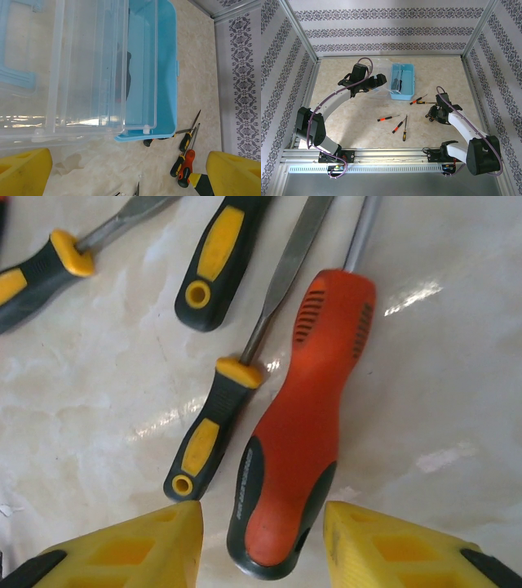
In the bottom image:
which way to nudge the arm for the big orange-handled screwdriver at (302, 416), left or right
Right.
